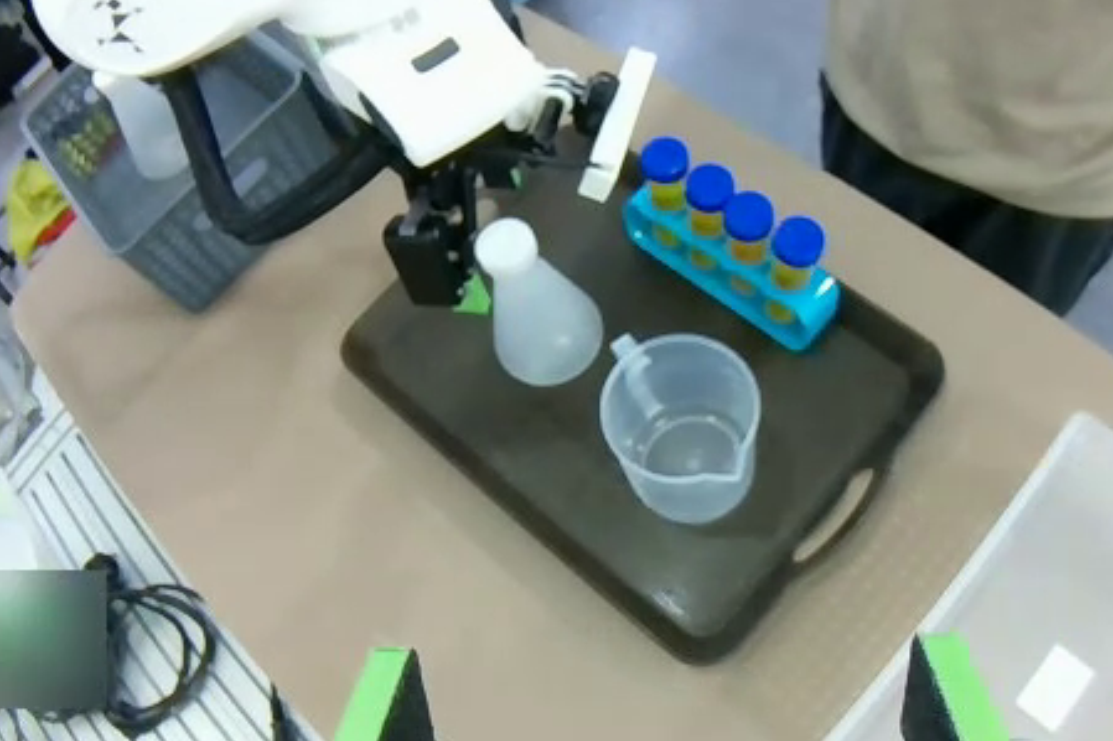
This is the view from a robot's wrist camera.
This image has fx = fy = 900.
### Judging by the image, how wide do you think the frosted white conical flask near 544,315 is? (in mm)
I'd say 64 mm.

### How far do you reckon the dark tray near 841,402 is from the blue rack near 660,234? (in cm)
18.6 cm or so.

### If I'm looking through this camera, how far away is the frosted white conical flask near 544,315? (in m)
Depth: 0.613 m.

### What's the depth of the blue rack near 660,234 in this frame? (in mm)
673 mm.

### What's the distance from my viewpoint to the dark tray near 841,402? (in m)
Maybe 0.646 m.

